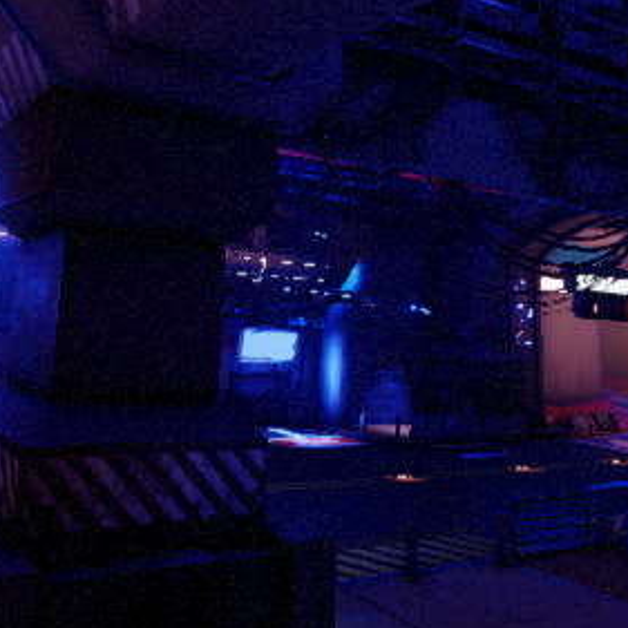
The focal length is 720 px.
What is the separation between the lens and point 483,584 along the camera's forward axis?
54.5 feet

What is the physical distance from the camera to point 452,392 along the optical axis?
4045 centimetres

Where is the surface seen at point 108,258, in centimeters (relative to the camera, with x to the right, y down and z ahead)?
(-240, -65, 810)

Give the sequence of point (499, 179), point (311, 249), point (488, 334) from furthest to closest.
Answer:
point (311, 249) → point (488, 334) → point (499, 179)

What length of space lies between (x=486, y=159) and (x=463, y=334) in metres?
23.9

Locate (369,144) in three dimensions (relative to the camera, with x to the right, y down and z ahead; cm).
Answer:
(114, -360, 1498)

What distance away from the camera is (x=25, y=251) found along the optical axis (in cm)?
903

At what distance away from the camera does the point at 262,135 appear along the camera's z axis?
880cm

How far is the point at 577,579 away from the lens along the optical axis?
17.6m

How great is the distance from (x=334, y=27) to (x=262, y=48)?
0.76 metres

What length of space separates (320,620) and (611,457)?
102 ft

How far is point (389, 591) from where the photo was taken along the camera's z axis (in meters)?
15.6

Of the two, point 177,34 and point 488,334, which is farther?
point 488,334

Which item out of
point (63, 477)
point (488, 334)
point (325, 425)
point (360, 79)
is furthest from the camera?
point (488, 334)

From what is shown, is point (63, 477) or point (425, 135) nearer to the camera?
point (63, 477)

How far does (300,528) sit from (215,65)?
17.6 ft

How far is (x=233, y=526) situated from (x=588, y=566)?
491 inches

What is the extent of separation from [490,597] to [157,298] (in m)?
10.5

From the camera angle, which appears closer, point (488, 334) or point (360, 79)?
point (360, 79)

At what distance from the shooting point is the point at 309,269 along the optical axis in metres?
45.6

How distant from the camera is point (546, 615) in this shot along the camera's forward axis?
15258 millimetres

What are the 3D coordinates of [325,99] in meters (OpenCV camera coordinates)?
(0.14, -2.80, 9.09)

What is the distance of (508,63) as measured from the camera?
1221cm
